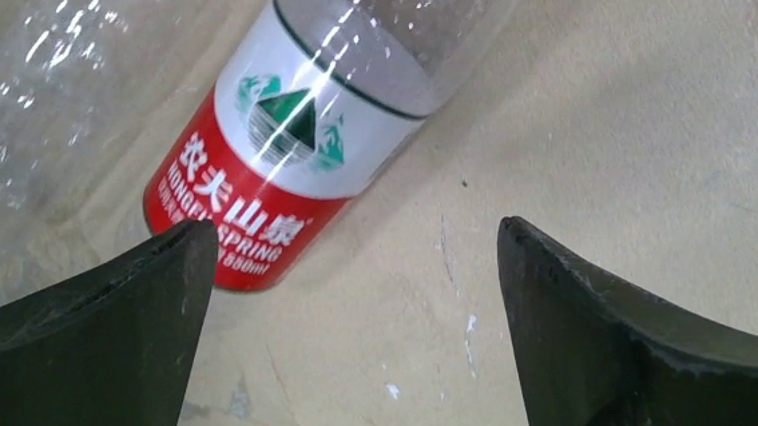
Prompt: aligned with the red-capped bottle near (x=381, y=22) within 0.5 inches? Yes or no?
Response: No.

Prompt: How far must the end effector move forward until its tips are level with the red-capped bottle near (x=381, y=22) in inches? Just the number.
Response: 2.1

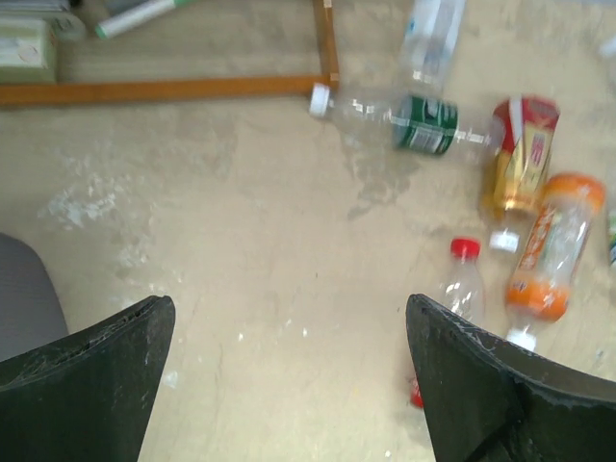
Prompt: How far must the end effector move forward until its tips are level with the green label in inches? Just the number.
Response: 12.4

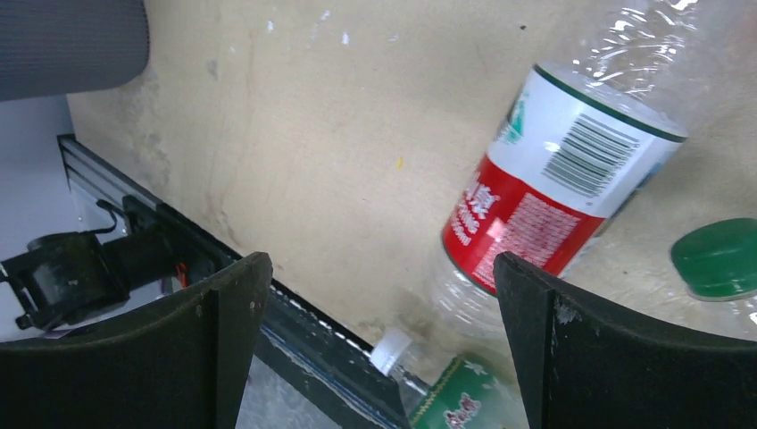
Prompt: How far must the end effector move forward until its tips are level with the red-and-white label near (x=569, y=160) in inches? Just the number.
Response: 0.9

